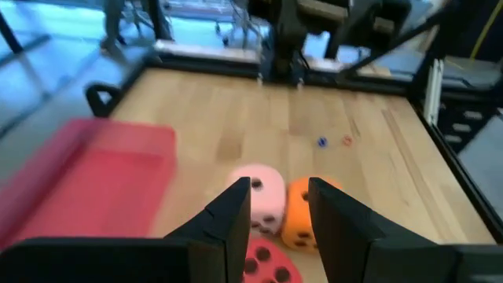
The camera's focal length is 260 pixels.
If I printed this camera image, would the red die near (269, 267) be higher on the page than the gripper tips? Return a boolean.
false
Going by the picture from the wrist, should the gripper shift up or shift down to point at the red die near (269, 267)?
down
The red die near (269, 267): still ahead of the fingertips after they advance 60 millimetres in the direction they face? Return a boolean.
true
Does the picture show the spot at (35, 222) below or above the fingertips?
below
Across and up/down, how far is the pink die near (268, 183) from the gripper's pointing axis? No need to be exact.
10 millimetres to the right; 120 millimetres down
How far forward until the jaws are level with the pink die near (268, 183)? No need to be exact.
about 224 millimetres
